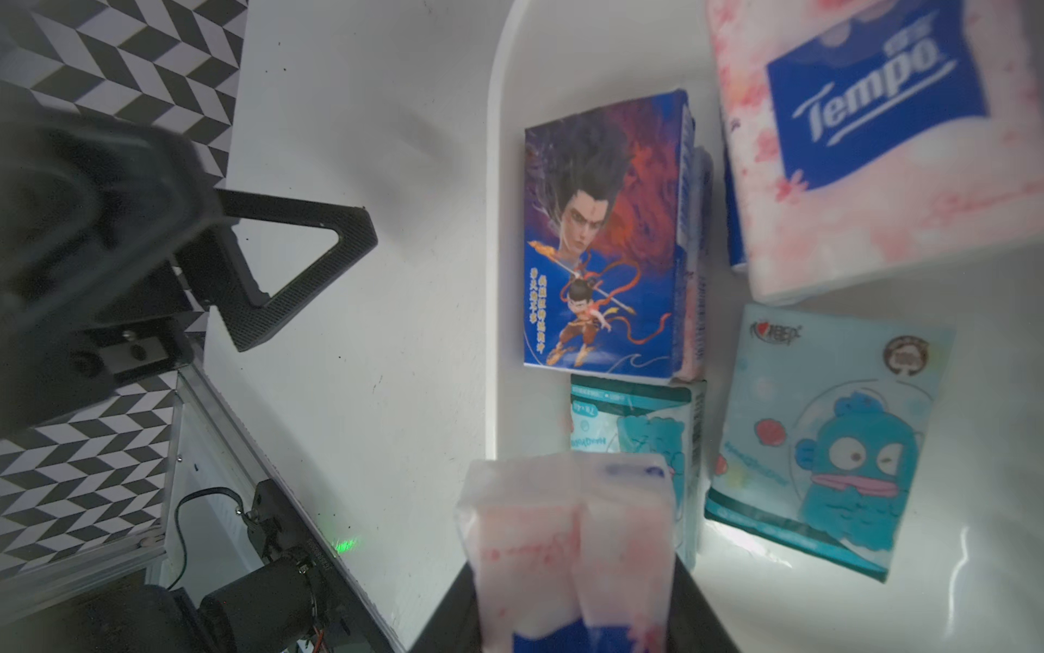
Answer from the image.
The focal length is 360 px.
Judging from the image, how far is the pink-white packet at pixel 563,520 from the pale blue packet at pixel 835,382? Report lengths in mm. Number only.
104
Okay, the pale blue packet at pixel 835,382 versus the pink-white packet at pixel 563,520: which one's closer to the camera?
pink-white packet
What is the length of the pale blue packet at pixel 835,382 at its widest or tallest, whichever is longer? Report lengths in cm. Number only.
7.3
